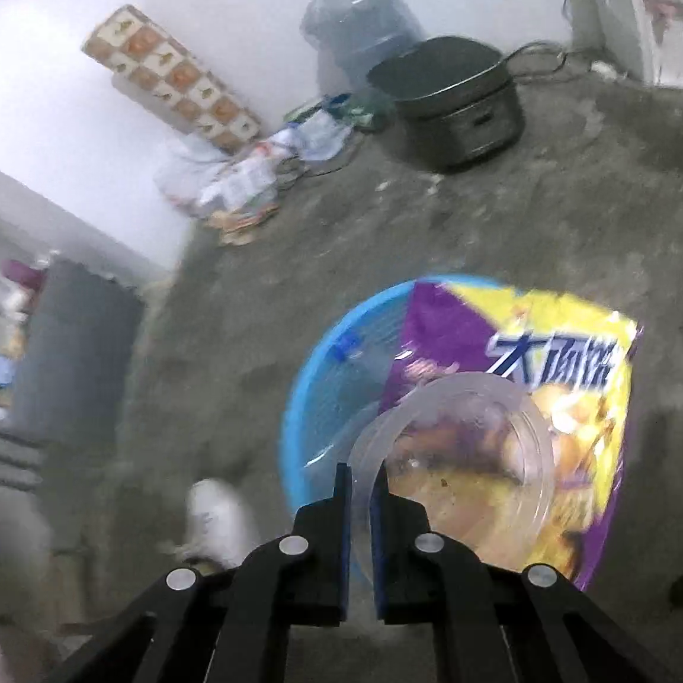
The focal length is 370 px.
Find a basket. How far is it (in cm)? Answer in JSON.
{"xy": [329, 393], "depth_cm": 33.3}
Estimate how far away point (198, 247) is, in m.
1.02
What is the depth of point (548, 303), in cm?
21.2
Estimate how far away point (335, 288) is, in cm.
65.2
